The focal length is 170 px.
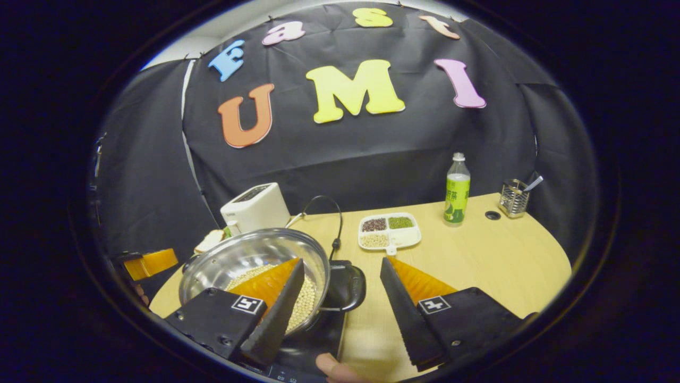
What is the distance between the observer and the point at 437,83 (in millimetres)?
457

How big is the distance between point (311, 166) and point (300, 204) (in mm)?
183

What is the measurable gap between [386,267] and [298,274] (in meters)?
0.071

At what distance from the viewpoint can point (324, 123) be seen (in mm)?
586

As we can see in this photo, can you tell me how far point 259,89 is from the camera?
51.5 cm

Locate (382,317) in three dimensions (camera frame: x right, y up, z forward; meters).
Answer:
(0.066, -0.220, 0.202)

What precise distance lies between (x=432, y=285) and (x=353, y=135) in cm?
60.1

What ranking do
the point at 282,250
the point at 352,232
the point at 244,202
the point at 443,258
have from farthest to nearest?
the point at 352,232
the point at 244,202
the point at 443,258
the point at 282,250

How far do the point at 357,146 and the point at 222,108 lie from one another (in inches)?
24.78

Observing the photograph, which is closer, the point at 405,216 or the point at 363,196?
the point at 405,216

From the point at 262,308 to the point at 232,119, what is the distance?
773mm

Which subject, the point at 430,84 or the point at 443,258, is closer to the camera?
the point at 443,258

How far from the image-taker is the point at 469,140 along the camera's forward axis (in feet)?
1.698

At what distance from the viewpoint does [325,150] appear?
615 millimetres

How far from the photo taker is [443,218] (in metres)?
0.417

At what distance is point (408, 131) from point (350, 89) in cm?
29.0

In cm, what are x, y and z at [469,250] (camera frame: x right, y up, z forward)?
(29.3, -14.0, 29.0)

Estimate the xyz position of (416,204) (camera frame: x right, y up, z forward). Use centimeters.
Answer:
(31.1, -3.7, 65.4)

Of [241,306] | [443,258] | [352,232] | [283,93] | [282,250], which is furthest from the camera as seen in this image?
[283,93]

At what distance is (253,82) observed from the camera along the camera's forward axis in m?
0.499

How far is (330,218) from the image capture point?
1.783 feet

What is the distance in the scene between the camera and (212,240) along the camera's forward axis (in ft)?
1.290

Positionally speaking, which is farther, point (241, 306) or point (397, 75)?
point (397, 75)
